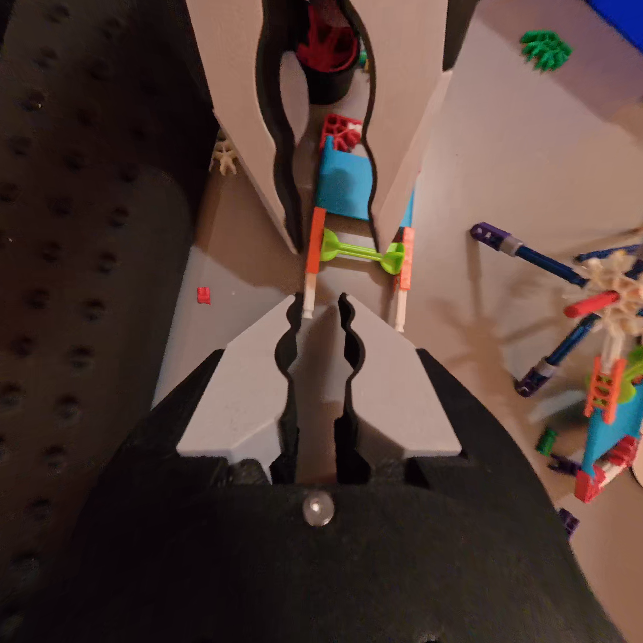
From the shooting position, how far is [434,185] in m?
0.176

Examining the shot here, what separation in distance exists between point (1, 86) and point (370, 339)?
19.6 centimetres

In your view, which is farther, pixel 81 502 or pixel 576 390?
pixel 576 390

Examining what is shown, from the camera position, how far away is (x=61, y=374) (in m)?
0.119

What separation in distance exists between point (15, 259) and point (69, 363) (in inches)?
2.00

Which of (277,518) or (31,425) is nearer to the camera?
(277,518)

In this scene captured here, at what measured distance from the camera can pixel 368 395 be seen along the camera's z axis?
0.077m

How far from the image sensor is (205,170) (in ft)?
0.472

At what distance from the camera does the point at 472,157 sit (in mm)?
181

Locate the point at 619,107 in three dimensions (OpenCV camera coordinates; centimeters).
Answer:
(22.1, -15.9, 20.0)

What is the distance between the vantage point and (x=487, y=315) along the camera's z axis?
179mm

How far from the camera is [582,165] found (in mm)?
194

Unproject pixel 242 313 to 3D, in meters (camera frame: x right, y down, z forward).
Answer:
(-0.045, -0.005, 0.154)

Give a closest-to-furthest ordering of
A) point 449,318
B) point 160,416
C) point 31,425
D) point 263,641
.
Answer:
1. point 263,641
2. point 160,416
3. point 31,425
4. point 449,318

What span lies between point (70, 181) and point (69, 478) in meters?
0.133

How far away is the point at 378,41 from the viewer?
7.3 centimetres

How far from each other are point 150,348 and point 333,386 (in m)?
0.099
